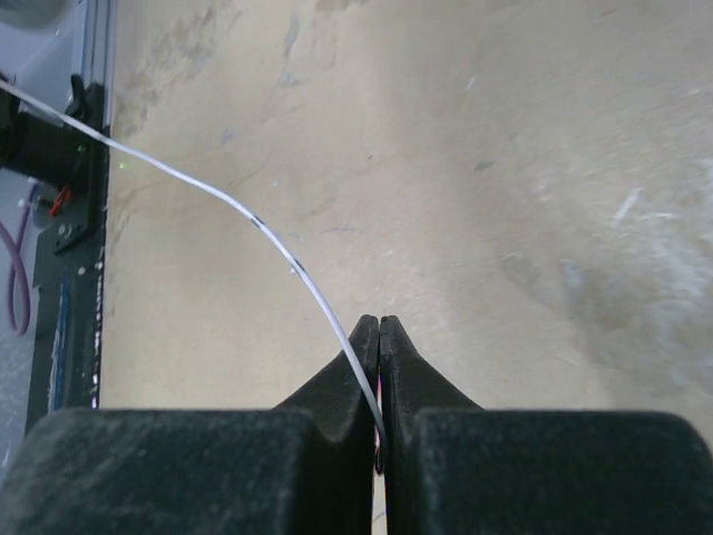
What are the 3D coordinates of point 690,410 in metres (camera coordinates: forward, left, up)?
(0.173, -0.126, -0.054)

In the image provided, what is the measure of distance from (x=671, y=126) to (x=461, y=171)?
0.099 m

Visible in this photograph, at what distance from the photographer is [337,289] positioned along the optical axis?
0.292 m

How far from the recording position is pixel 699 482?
0.030 meters

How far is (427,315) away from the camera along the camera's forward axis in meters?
0.250

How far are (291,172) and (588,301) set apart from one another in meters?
0.217

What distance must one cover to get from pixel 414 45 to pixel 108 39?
476mm

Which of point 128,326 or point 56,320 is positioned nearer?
point 128,326

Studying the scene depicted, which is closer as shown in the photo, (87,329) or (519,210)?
(519,210)

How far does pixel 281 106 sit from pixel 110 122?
0.278 meters

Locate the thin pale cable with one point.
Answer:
(183,176)

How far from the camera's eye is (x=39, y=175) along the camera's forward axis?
50.7 cm

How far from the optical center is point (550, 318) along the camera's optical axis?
21.2 cm

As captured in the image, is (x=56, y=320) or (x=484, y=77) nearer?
(x=484, y=77)

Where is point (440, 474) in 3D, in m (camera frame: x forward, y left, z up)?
(0.032, -0.006, -0.014)

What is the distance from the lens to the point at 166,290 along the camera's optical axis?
0.398 meters

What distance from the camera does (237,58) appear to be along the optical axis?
42.1 centimetres

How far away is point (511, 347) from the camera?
0.219 metres
